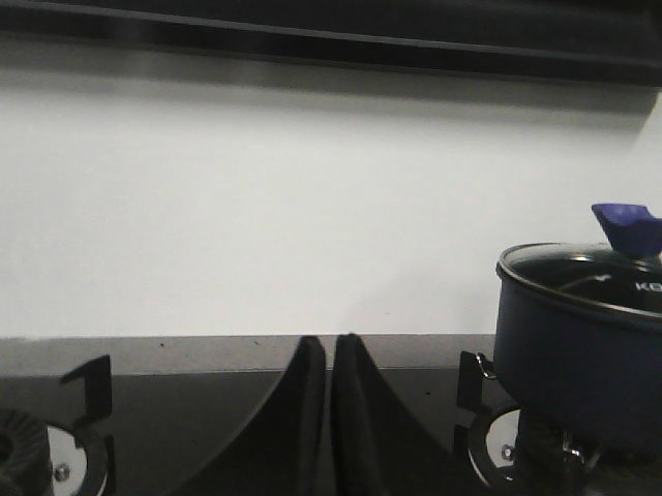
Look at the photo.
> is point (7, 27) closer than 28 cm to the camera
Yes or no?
no
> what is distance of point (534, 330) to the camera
about 32.6 cm
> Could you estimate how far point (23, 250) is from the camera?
about 53.0 cm
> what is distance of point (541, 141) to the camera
about 58.7 cm
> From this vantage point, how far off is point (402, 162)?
about 56.9 cm
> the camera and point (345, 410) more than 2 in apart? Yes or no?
yes
